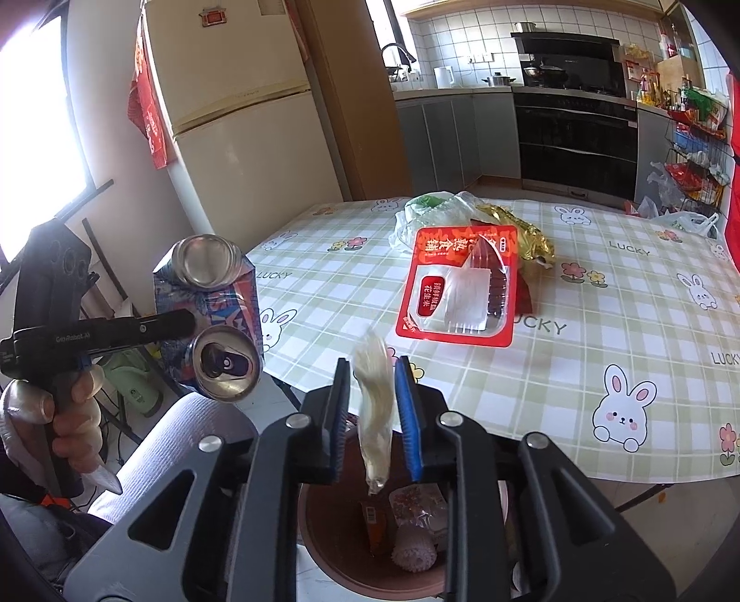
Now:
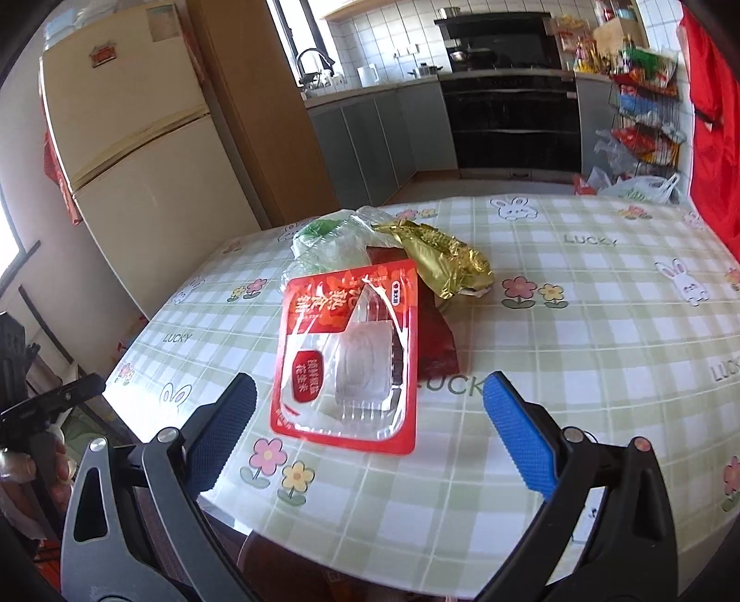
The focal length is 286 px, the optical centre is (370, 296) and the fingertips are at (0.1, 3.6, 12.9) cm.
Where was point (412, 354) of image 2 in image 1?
[512, 283]
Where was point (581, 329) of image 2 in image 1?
[615, 303]
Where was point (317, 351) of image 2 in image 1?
[442, 277]
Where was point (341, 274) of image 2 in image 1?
[463, 229]
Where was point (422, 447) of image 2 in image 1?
[506, 357]
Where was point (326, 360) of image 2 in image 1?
[445, 286]
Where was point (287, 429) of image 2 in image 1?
[411, 332]
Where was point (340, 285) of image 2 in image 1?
[462, 236]
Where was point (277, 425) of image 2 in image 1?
[402, 329]
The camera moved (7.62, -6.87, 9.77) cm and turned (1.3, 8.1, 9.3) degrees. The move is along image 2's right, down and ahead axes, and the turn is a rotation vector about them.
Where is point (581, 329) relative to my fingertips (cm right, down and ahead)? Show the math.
In image 1: (615, 303)
Lens distortion: too large to triangulate
Depth by eye ≈ 23.2 cm
Right of the camera ≈ 21.6 cm
Down from the camera ≈ 3.3 cm
From the fingertips = (right, down, depth) - fingertips = (21.6, 3.3, 23.2) - (0.1, 3.6, 12.9) = (21.5, -0.3, 10.3) cm
Is that point where the fingertips would close? no
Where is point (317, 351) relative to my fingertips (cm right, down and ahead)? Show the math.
In image 1: (442, 277)
Lens distortion: small
With the camera's turn undone = (442, 277) rotated by (-1.3, -8.1, -9.3) degrees = (397, 276)
Parallax in x = 397 - 317 = 80 px
Pixels from centre = 397 - 370 = 27 px
Depth = (focal length * move right - pixels from centre * move ahead) / parallax = (286 * 7.62 - 27 * 9.77) / 80 = (2179.32 - 263.79) / 80 = 1915.53 / 80 = 23.9 cm
Right of the camera ≈ -4.6 cm
Down from the camera ≈ 4.7 cm
From the fingertips = (right, down, depth) - fingertips = (-4.6, 4.7, 23.9) - (0.1, 3.6, 12.9) = (-4.7, 1.1, 11.0) cm
Is that point where the fingertips would close? no
